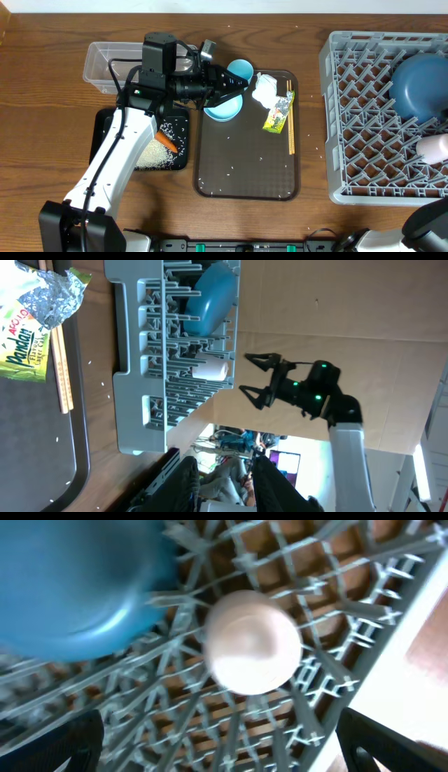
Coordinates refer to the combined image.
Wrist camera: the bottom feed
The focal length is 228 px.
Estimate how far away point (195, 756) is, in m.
0.29
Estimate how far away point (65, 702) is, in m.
0.31
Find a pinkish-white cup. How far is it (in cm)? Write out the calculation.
Position in the image: (252, 642)
Edges: (214, 679), (283, 610)
Size in the image = √((283 − 214)² + (679 − 610)²) = 98 px
Physical size ≈ 6.0 cm
Depth = focal length × physical size ÷ size in the image = 228 × 6.0 ÷ 98 = 14.0 cm
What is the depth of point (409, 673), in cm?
23.9
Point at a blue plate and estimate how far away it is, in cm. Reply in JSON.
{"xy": [77, 583], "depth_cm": 16.9}
